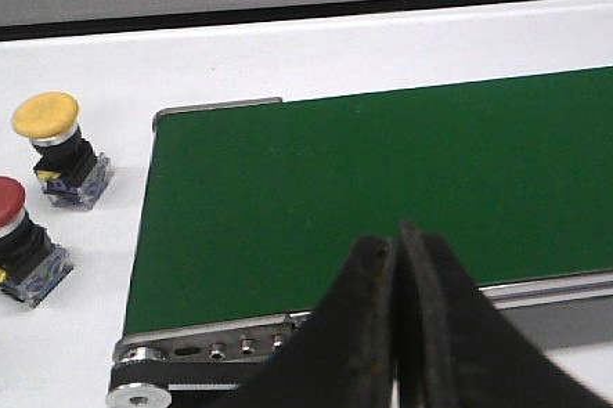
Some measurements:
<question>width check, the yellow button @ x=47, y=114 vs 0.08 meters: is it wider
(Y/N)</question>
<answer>N</answer>
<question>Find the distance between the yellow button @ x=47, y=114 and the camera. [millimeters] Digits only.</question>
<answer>413</answer>
